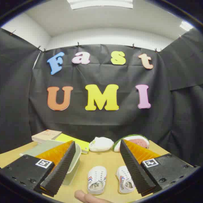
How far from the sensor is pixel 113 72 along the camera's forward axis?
875 mm

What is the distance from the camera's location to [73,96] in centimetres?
84.6

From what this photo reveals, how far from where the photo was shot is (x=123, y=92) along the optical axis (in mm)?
857

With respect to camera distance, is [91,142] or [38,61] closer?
[91,142]

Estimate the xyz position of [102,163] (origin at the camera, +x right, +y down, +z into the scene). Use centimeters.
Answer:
(1.0, 40.4, 40.4)

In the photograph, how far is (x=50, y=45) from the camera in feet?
3.155

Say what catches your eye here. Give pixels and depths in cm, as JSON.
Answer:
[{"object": "counter", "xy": [95, 160], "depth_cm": 43.1}]

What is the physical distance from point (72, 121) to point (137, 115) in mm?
632

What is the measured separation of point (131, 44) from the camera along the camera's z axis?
95.6 centimetres

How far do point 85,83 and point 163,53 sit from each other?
3.710 ft

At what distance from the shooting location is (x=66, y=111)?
0.827 meters

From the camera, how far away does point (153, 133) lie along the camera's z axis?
0.798 meters

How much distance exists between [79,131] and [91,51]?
1.021 m

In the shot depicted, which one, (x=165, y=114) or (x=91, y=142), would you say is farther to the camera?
(x=165, y=114)

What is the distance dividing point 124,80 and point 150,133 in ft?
2.267

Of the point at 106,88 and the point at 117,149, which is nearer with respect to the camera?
the point at 117,149

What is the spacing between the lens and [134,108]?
0.831m

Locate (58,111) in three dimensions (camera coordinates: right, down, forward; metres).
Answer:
(-0.424, 0.109, 0.823)
